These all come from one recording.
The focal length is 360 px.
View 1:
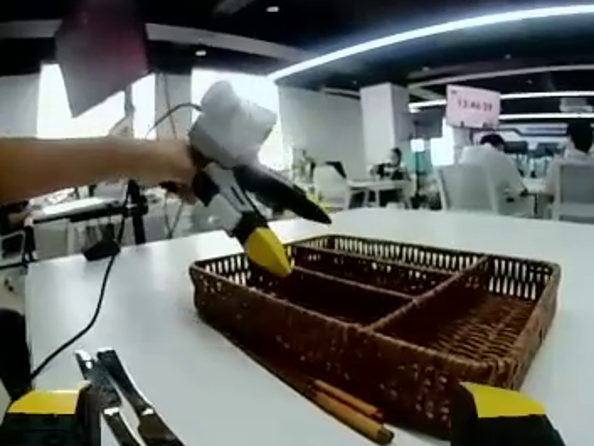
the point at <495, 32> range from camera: 3.54 metres.
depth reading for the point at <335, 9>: 3.61 metres.
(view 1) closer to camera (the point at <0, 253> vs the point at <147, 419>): The point at <147, 419>.
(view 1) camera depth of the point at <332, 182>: 3.77 metres.
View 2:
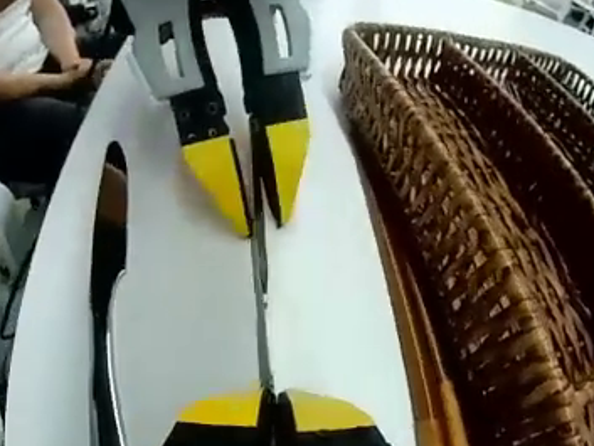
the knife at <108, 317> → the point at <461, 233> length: 0.15 metres.
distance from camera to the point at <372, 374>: 0.13 metres.
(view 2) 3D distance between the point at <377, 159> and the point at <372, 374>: 0.12 metres.
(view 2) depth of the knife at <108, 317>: 0.13 metres.
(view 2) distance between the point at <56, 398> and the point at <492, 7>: 0.88 metres.
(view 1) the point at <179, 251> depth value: 0.73 metres.
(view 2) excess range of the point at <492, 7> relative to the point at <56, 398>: 0.47 metres.
